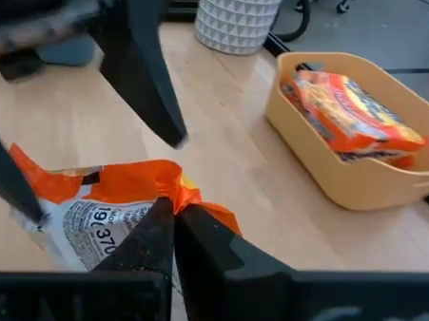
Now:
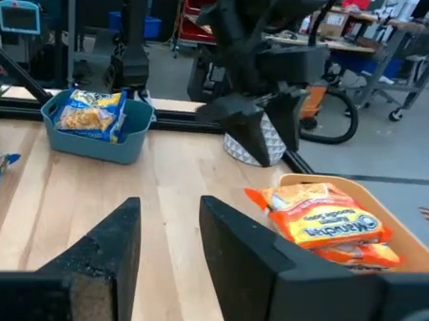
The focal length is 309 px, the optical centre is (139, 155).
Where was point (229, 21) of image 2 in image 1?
out of view
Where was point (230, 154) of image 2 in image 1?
[205, 43]
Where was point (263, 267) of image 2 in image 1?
on the gripper
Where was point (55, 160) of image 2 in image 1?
out of view
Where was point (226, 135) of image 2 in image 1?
[198, 21]
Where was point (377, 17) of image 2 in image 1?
out of view
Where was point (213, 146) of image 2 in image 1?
[183, 36]
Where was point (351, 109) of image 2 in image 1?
[303, 2]
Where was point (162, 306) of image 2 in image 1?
hidden
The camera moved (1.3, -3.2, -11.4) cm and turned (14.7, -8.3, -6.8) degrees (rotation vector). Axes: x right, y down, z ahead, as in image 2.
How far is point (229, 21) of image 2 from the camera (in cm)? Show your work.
Match in image 1: out of view, so can't triangulate
Depth ≈ 36.1 cm
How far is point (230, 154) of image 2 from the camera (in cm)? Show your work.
Match in image 1: (205, 43)
Lens distortion: small
Corrected for the turn = (205, 43) rotated by (-14.7, 8.3, 6.8) degrees = (257, 135)
Parallax in x = 257 - 230 = 27 px
Pixels from centre = 257 - 139 = 118 px
Depth = (focal length · move right - pixels from centre · move ahead) / parallax = (309 · 1.3 - 118 · (-11.4)) / 27 = (401.7 - (-1345.2)) / 27 = 1746.9 / 27 = 64.7 cm
